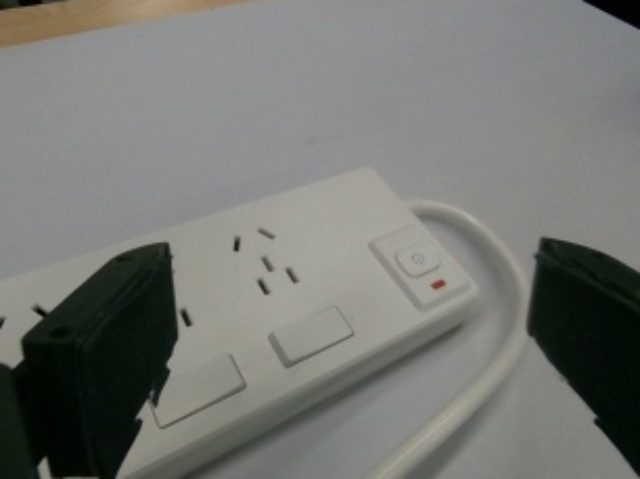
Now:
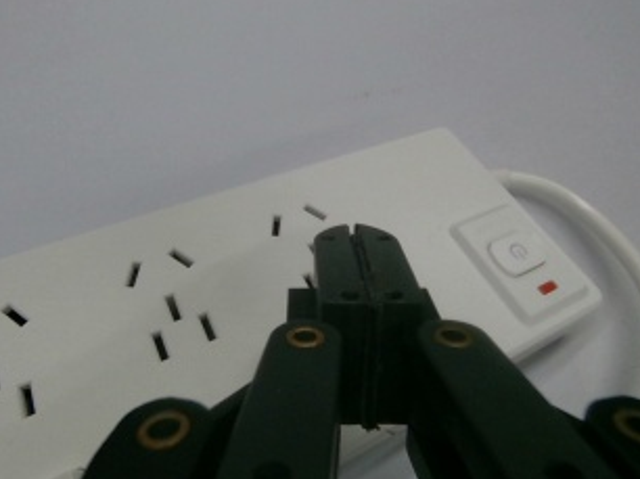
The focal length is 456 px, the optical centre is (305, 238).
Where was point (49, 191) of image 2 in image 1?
[54, 222]
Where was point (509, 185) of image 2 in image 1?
[419, 210]
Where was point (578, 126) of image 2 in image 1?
[482, 163]
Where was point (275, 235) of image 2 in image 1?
[235, 250]
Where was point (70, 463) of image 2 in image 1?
hidden
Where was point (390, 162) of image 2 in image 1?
[324, 194]
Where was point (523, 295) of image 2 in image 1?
[420, 291]
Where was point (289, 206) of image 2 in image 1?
[246, 229]
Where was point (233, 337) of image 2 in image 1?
[202, 325]
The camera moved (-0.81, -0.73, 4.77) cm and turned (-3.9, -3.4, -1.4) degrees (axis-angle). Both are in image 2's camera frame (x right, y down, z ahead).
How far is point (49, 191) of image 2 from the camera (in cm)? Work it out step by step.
In image 1: (54, 222)
Lens distortion: small
Without the rotation = (54, 222) rotated by (3.9, 3.4, 1.4) degrees = (88, 186)
Disparity in x = 88 - 49 = 39 px
Pixels from centre = 88 - 305 = -217 px
Depth = (focal length * move right - pixels from centre * move ahead) / disparity = (456 * (-0.81) - (-217) * 4.77) / 39 = (-369.36 - (-1035.09)) / 39 = 665.73 / 39 = 17.1 cm
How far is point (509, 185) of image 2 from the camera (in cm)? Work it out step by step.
In image 1: (419, 210)
Lens distortion: small
Without the rotation = (419, 210) rotated by (3.9, 3.4, 1.4) degrees = (450, 181)
Disparity in x = 450 - 509 = -59 px
Pixels from centre = 450 - 305 = 145 px
Depth = (focal length * move right - pixels from centre * move ahead) / disparity = (456 * (-0.81) - 145 * 4.77) / (-59) = (-369.36 - 691.65) / (-59) = -1061.01 / (-59) = 18.0 cm
